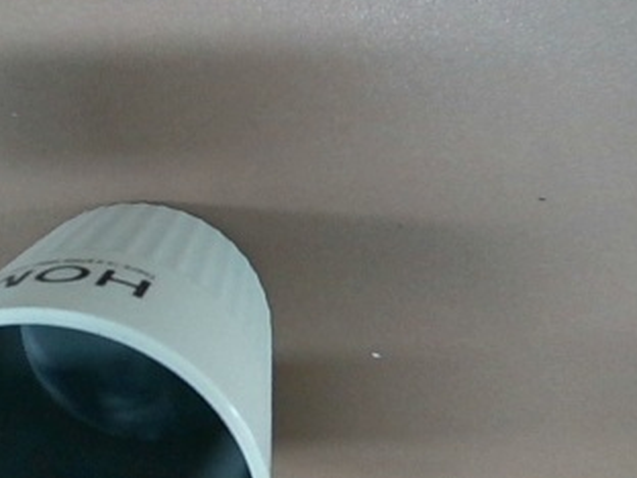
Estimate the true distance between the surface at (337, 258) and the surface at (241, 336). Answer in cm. Around 6.2 cm
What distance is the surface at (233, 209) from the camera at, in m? Around 0.220 m
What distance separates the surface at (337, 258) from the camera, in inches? Around 8.8 in
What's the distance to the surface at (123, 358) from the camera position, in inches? Around 8.9 in
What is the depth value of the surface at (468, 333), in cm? Around 23.1 cm
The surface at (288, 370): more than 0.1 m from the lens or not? Yep
